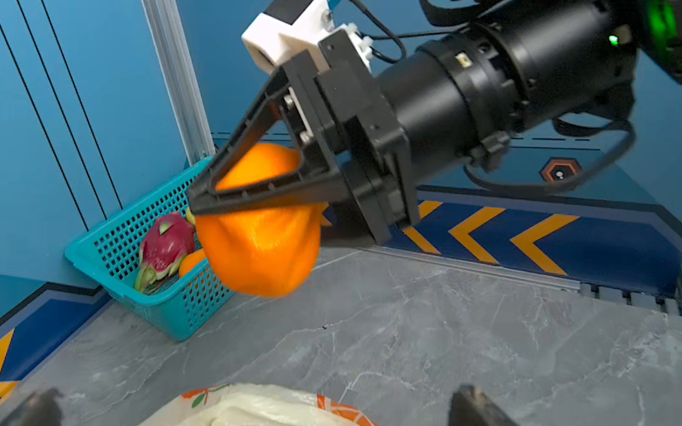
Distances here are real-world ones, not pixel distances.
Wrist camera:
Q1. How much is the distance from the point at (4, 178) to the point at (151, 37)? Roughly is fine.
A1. ~14 inches

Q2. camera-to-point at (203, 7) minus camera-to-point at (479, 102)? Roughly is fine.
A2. Just about 19 inches.

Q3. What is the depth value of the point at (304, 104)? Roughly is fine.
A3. Around 7 inches.

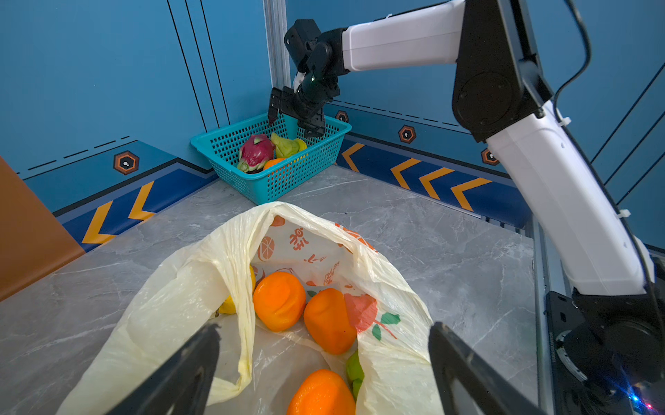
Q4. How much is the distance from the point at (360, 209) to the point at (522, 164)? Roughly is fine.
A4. ~13 inches

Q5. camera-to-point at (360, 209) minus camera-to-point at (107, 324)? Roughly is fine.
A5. Just about 8 inches.

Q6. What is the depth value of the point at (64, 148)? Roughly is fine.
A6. Around 16 inches.

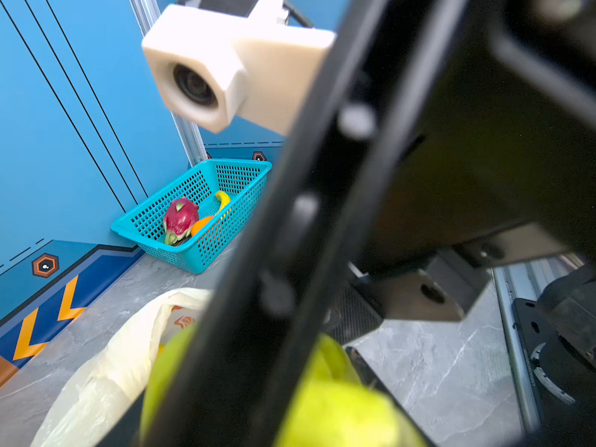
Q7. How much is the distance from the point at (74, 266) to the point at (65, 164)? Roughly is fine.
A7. ~8 inches

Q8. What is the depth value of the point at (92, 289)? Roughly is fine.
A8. Around 21 inches.

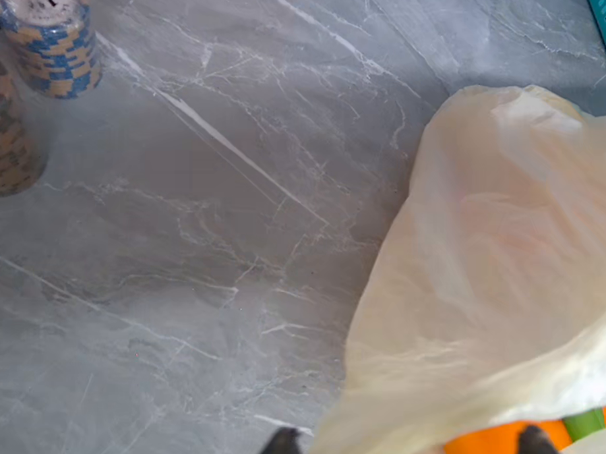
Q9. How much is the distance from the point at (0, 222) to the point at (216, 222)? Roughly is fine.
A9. ~4 inches

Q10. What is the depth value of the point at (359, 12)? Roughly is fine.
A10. Around 14 inches.

